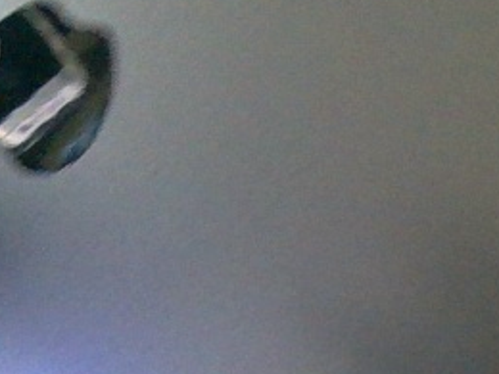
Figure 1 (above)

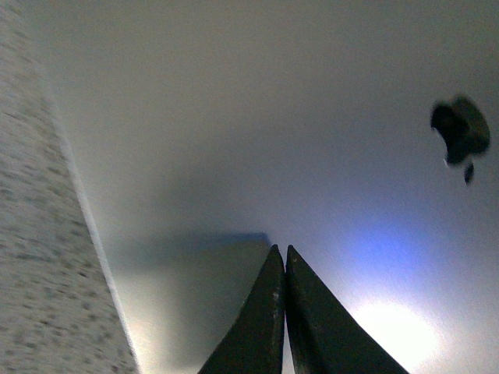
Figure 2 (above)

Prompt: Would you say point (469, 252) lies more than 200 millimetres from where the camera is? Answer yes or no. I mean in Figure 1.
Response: no

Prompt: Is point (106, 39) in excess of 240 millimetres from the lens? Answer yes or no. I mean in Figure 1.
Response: no

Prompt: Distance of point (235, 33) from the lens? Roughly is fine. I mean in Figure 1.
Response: 125 millimetres

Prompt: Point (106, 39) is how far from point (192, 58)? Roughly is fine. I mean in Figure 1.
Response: 16 millimetres

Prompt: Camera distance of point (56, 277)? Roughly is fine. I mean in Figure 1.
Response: 123 millimetres

